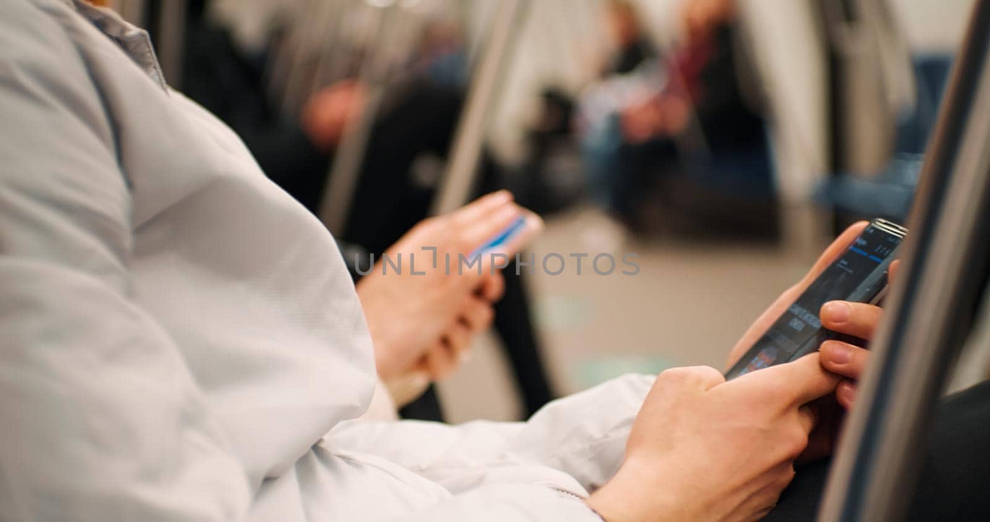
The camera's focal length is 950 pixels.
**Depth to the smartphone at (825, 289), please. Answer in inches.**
20.2 in

